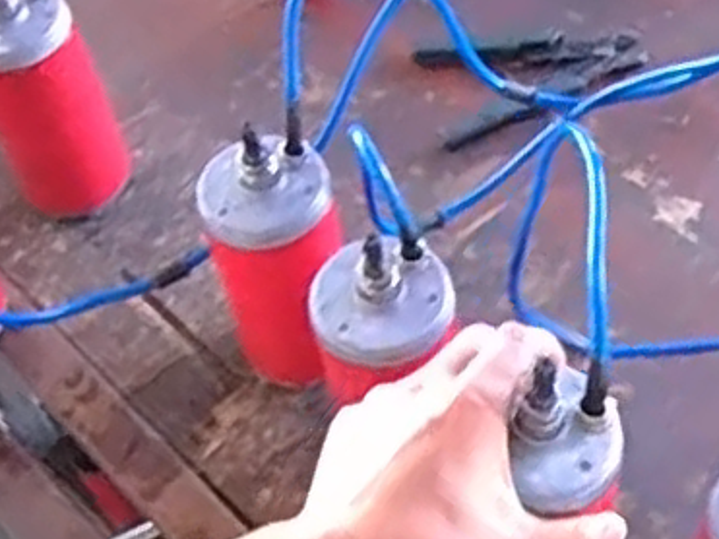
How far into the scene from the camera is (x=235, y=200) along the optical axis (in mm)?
642

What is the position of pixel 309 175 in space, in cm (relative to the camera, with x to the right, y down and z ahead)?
(-2.8, -5.3, 65.0)

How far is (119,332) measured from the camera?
80.3 centimetres

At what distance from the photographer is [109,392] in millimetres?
782

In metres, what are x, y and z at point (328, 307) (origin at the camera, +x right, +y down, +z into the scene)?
(-0.015, 0.019, 0.603)

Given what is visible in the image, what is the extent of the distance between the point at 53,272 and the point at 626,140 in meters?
0.426

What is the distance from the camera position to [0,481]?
74.6 centimetres

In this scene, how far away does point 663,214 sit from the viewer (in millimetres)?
811

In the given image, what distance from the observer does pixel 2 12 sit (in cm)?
72.2

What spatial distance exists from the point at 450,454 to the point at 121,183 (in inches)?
17.37

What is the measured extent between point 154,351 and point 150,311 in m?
0.028

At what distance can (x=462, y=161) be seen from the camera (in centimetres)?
85.8

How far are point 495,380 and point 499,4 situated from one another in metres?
0.496

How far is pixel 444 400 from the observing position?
0.496 m

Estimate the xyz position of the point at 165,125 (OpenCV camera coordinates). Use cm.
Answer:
(-14.9, -11.3, 90.3)

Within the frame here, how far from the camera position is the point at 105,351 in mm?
794
